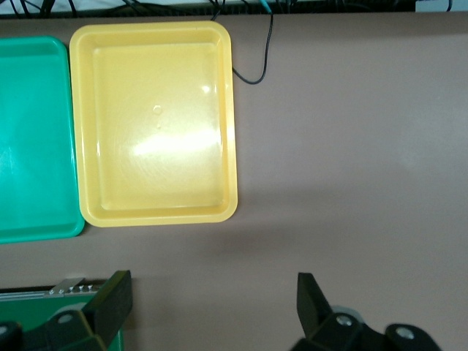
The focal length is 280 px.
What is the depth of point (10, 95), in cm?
48.4
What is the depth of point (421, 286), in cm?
52.6
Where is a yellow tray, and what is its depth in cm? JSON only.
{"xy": [151, 83], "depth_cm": 49.1}
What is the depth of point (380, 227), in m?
0.518
